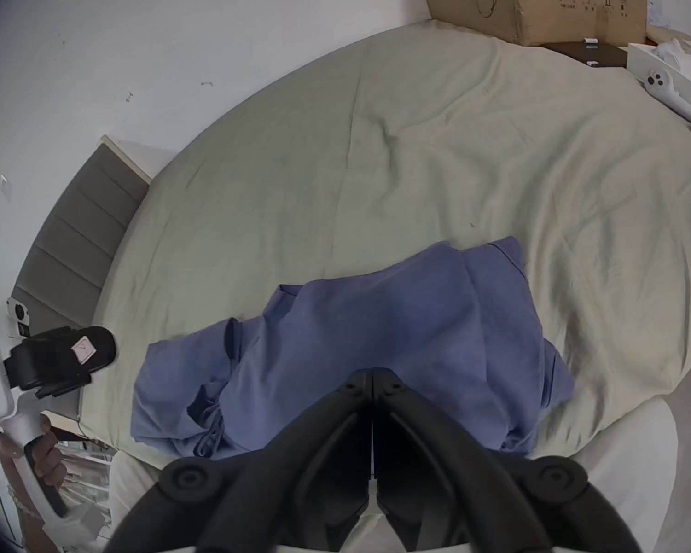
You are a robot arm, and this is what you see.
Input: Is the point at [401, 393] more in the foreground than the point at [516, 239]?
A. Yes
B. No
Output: A
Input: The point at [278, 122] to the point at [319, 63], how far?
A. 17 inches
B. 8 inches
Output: A
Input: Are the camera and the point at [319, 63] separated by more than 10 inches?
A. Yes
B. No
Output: A
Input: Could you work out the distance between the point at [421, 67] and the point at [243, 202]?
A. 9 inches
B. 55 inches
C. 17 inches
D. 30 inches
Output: C
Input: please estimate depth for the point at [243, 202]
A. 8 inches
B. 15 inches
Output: B
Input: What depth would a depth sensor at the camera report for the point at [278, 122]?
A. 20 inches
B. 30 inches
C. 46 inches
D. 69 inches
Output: A
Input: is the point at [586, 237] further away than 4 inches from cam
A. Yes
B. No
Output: A
